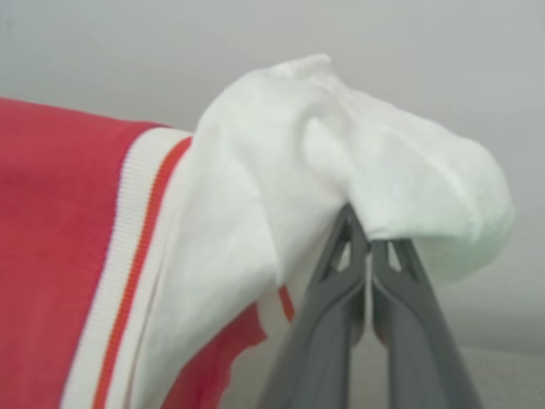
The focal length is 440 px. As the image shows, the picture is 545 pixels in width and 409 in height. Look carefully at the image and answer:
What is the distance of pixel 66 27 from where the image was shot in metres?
0.463

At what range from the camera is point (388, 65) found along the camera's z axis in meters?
0.383

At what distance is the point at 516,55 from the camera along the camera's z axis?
1.121 ft

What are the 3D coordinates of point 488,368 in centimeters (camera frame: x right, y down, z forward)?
(20.0, 15.5, 38.0)

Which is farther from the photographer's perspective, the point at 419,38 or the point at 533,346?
the point at 533,346

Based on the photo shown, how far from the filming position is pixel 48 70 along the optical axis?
1.640 feet

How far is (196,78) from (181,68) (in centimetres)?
1.7

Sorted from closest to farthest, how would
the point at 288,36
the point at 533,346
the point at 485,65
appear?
the point at 485,65 → the point at 288,36 → the point at 533,346

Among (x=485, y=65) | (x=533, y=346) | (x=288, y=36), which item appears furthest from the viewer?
(x=533, y=346)

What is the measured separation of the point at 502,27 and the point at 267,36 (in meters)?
0.210

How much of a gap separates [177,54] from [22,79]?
189mm

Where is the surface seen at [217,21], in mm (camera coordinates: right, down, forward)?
(-50, -169, 412)

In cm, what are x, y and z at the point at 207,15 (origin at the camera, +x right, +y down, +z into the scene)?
(-5.8, -17.3, 41.1)

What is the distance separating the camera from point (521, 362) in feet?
1.250

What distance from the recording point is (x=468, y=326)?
1.776ft

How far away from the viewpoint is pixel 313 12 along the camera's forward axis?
0.379 meters

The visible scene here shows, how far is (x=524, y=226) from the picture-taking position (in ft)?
1.416

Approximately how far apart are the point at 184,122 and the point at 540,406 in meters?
0.440

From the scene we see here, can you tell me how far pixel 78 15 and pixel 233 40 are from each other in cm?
15.4

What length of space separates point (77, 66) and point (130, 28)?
0.080 meters

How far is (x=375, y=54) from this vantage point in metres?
0.382

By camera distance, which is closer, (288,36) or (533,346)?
(288,36)
